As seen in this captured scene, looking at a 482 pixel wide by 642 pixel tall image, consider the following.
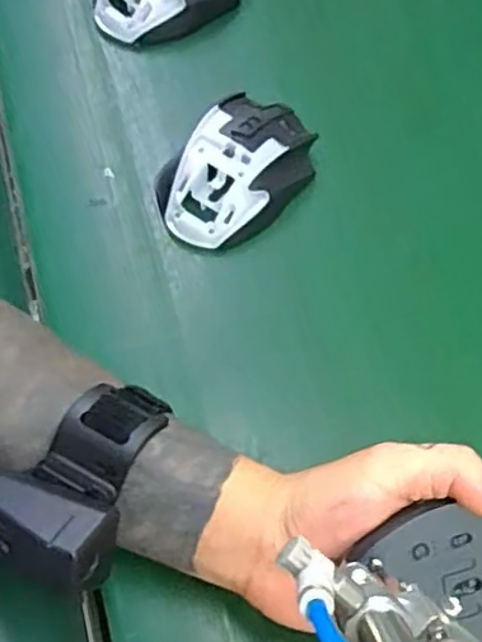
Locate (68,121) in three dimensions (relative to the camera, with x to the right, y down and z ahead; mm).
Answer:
(-110, -127, 506)

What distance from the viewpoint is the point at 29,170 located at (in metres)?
0.49

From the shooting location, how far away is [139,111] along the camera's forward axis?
1.686 feet

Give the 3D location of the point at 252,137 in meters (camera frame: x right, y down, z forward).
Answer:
(0.008, -0.109, 0.461)

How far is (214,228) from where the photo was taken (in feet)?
1.49

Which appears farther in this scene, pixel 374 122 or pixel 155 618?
pixel 374 122

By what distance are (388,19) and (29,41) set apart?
0.974 feet

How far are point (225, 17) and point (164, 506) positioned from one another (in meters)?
0.38

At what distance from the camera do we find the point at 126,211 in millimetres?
472

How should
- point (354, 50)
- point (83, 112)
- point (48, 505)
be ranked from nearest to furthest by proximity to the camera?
1. point (48, 505)
2. point (83, 112)
3. point (354, 50)

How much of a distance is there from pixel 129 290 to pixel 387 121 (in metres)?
0.37

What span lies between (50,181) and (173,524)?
0.838 ft

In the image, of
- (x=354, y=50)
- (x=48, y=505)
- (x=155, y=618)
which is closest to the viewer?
(x=48, y=505)

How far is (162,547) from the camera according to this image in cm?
32.0

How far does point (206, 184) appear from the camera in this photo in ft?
1.50

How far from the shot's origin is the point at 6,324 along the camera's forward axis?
1.133 feet

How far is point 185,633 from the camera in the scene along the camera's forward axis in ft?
1.15

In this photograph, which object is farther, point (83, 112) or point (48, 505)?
point (83, 112)

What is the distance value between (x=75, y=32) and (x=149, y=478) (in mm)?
359

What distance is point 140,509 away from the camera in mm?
315

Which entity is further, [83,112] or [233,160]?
[83,112]

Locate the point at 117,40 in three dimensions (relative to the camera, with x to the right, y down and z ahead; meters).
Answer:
(-0.083, -0.192, 0.543)

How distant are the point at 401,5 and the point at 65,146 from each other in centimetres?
32.7
